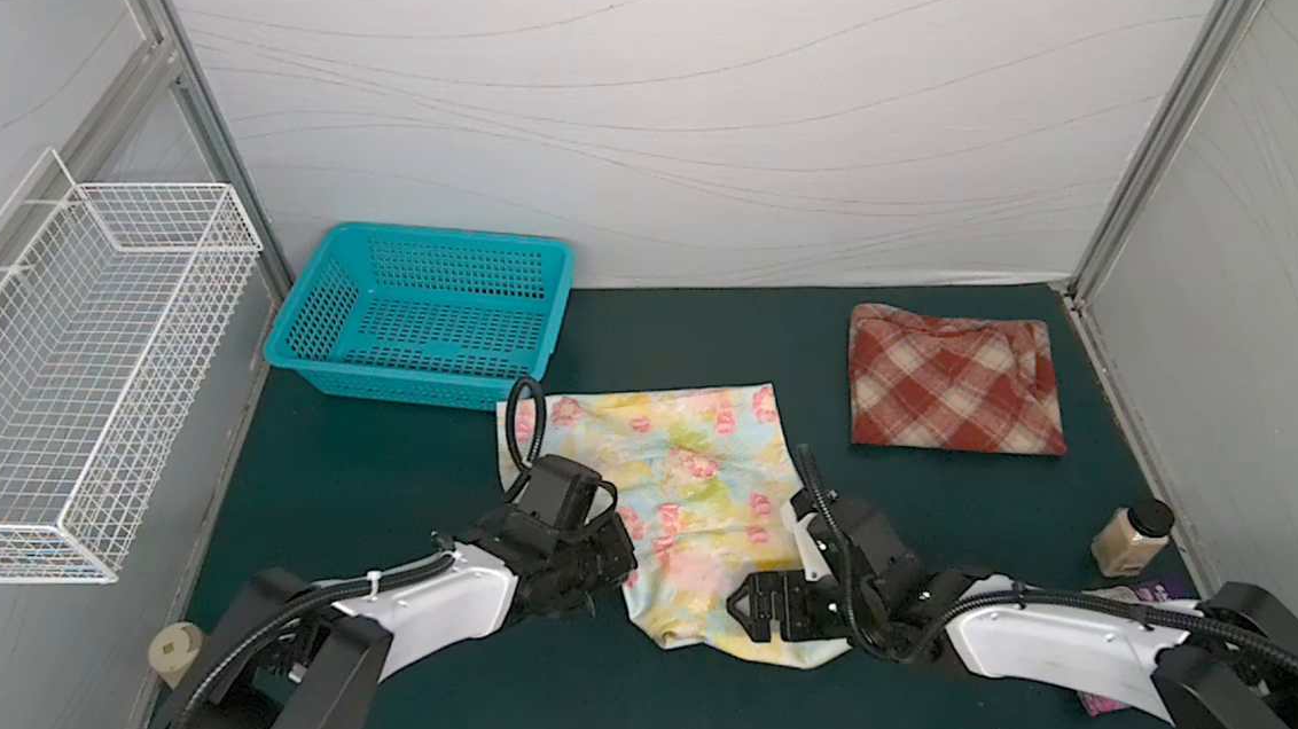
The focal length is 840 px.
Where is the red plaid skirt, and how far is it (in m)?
(949, 384), 1.099 m
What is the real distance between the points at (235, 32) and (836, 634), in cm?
92.2
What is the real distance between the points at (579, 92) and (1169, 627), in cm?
82.1
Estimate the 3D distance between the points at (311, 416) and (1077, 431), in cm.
99.7
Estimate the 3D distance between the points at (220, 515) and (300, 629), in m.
0.600
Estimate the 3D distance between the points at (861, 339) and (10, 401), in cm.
92.6
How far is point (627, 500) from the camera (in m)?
0.971
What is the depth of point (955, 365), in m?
1.110
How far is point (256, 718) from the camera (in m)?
0.457
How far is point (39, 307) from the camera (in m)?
0.732
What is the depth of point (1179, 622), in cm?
50.1
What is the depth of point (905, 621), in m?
0.664
